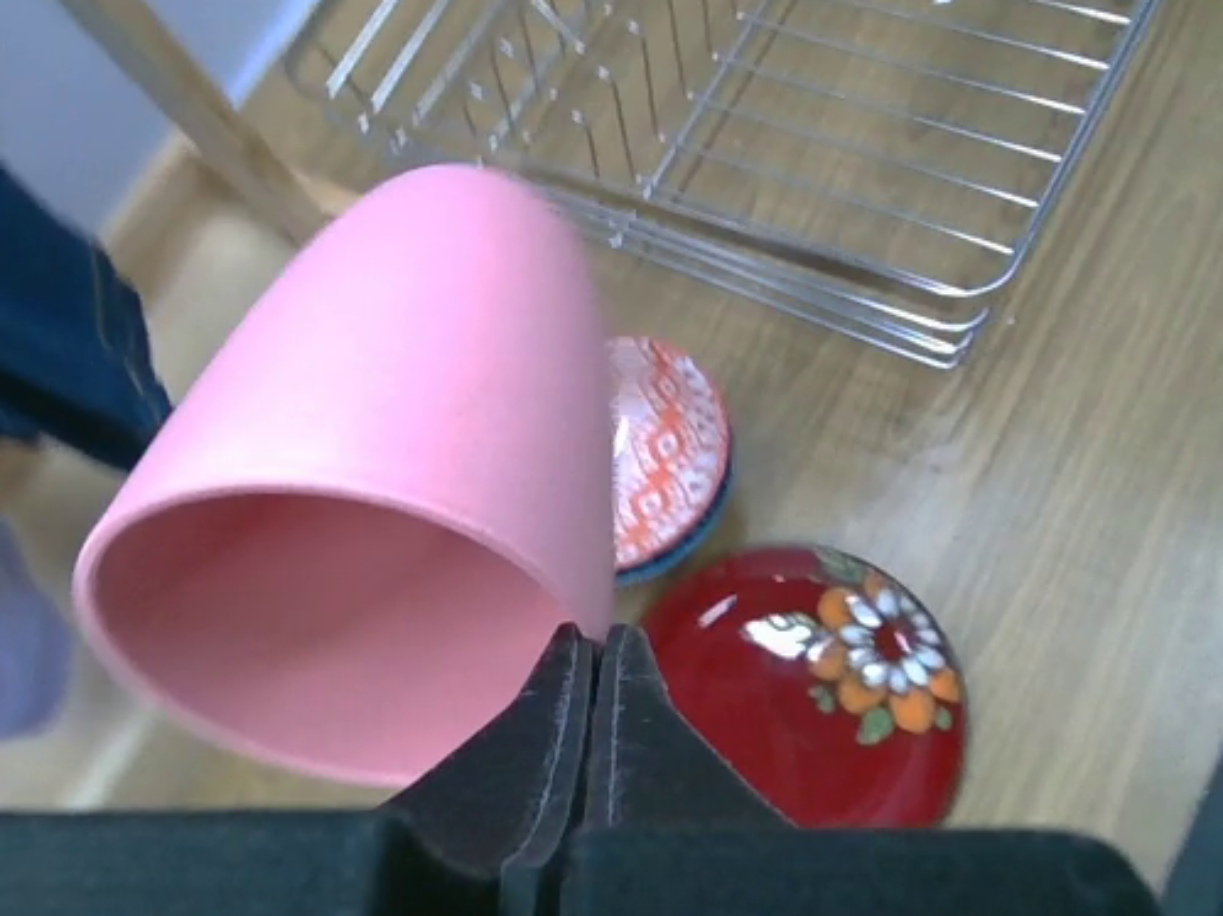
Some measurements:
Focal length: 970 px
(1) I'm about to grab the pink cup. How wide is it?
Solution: I'd put it at 0.068 m.
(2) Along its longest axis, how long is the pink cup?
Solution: 0.104 m or so.
